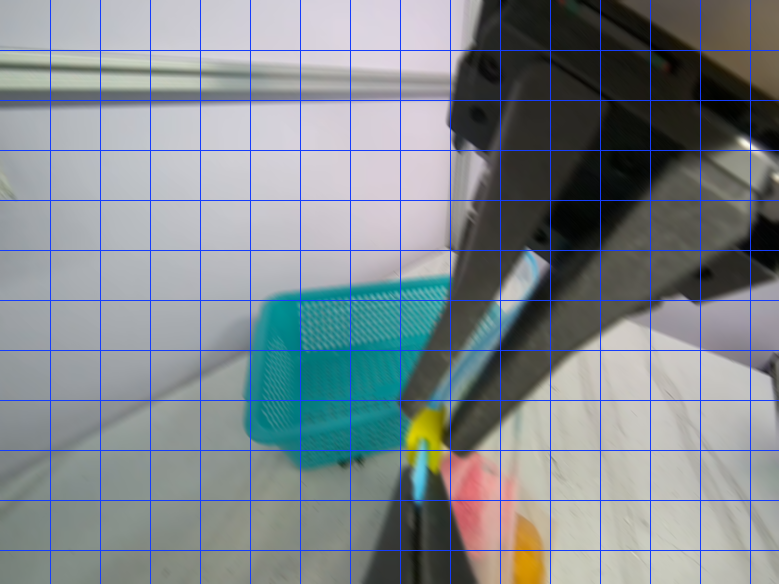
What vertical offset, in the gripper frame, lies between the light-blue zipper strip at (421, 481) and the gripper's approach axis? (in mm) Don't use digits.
ten millimetres up
